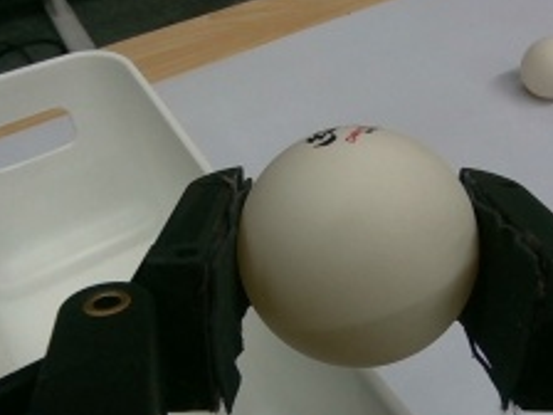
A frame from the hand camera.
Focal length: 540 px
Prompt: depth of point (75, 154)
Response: Approximately 0.258 m

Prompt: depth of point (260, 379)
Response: Approximately 0.227 m

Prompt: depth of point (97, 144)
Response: Approximately 0.260 m

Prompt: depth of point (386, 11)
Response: Approximately 0.435 m

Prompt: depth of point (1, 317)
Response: Approximately 0.253 m

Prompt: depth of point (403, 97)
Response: Approximately 0.359 m

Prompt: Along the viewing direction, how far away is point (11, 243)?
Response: Approximately 0.265 m

